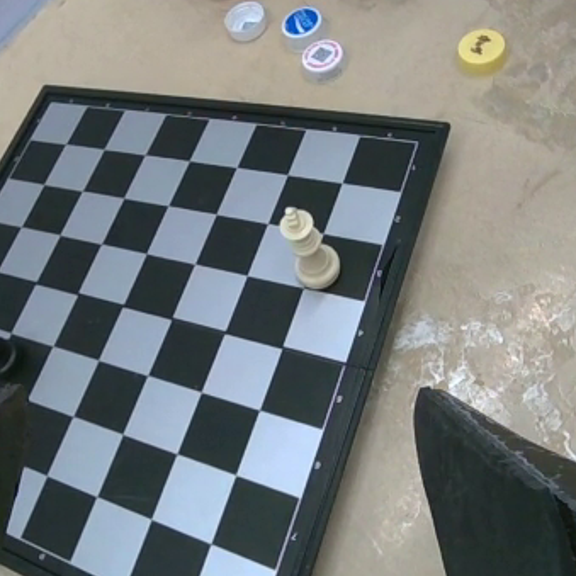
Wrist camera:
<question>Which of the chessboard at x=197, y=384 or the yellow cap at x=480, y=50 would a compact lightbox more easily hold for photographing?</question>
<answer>the yellow cap</answer>
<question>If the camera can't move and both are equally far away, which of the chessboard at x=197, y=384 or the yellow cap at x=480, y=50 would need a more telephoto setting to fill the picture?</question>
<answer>the yellow cap</answer>
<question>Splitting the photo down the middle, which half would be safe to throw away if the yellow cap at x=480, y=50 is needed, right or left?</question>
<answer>left</answer>
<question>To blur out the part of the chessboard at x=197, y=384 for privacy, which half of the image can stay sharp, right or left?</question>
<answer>right</answer>
